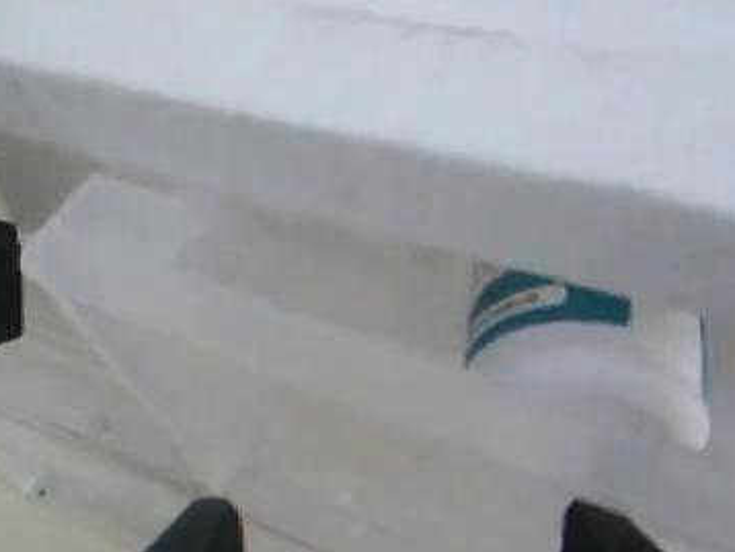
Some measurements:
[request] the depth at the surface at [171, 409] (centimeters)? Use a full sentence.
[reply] The surface at [171, 409] has a depth from the camera of 25.7 cm.
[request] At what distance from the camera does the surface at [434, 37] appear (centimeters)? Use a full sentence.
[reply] In this image, the depth of the surface at [434, 37] is roughly 12.5 cm.
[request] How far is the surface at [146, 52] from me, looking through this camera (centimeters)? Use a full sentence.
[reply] The surface at [146, 52] lies at roughly 14.0 cm from the camera.
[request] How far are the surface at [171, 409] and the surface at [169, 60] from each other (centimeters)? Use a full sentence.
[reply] As the crow flies, the surface at [171, 409] to the surface at [169, 60] is 13.6 cm.
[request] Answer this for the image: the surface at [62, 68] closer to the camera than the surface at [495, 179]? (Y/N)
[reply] N.
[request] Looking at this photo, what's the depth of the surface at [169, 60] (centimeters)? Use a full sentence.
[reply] The camera depth at the surface at [169, 60] is 13.8 cm.
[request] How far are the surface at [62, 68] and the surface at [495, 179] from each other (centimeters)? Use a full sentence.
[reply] Taking depth into account, the surface at [62, 68] and the surface at [495, 179] are 6.8 cm apart.
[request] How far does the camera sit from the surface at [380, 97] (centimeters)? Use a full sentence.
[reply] The camera is separated from the surface at [380, 97] by 12.1 cm.
